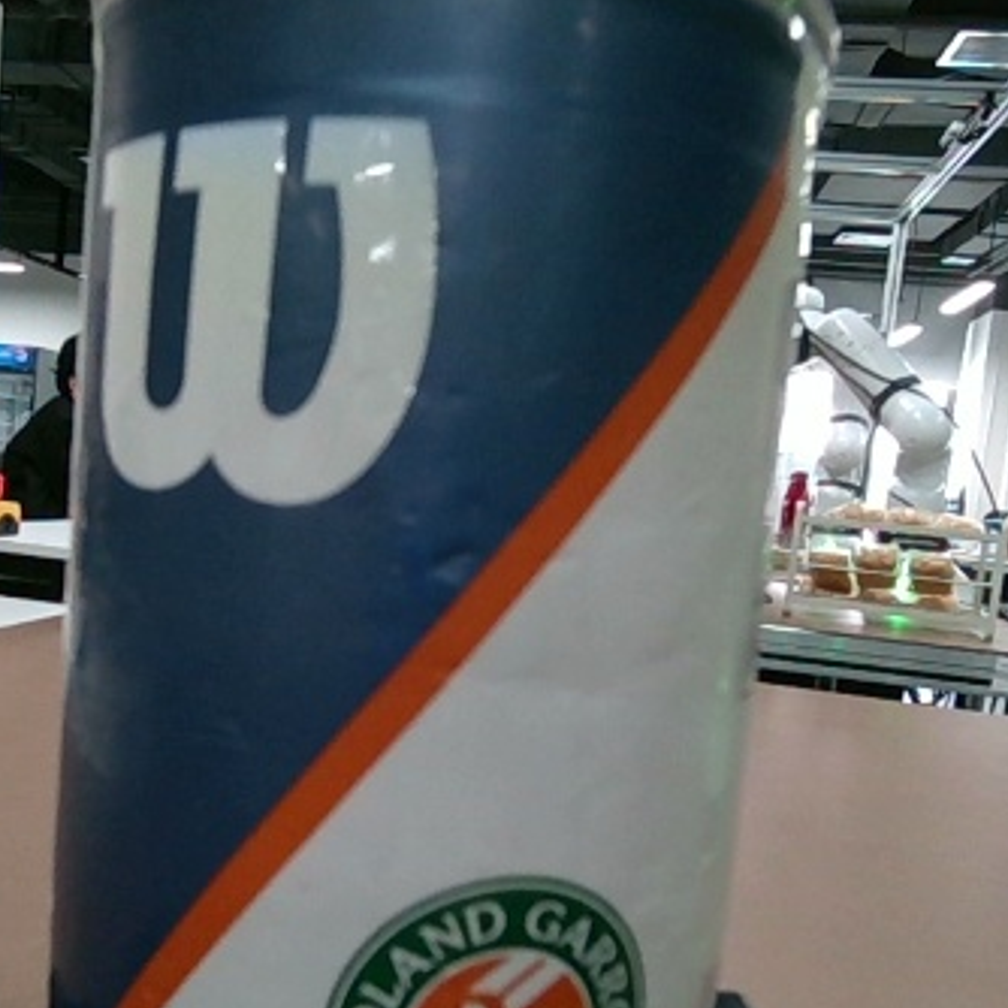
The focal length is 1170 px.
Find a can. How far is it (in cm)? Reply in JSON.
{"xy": [414, 629], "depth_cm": 9.0}
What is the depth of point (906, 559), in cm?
186.8
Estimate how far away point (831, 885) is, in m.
0.525
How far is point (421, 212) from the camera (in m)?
0.085
